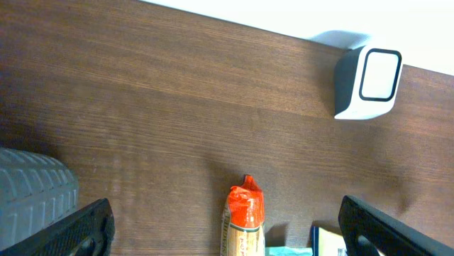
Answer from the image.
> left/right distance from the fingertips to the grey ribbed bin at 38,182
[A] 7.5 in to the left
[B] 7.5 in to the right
A
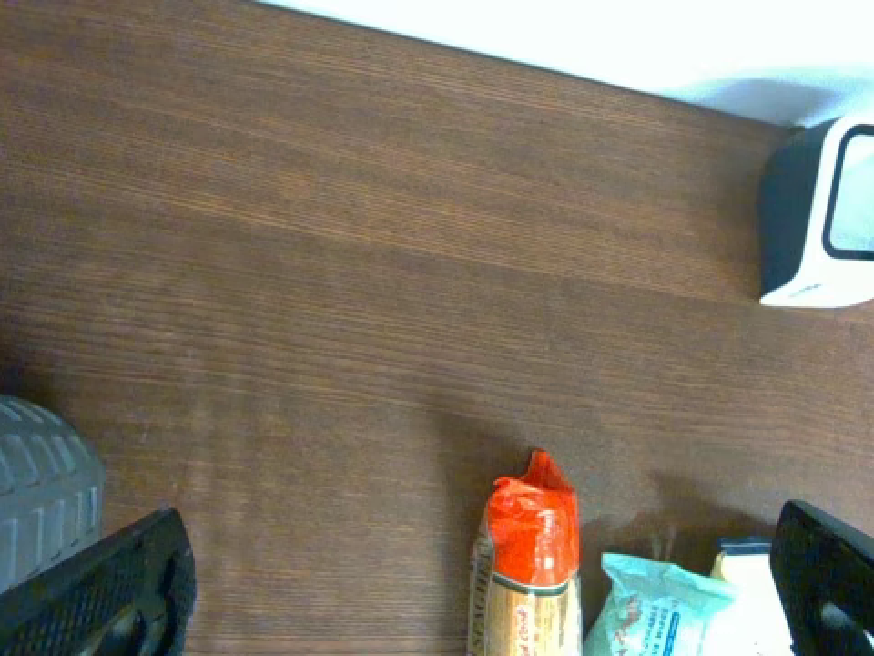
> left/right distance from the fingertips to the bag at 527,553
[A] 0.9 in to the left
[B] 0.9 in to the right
B
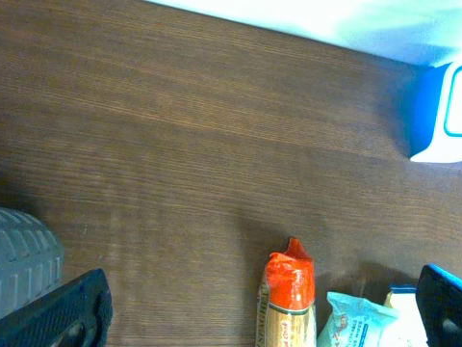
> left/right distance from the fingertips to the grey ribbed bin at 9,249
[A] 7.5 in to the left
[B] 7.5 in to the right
A
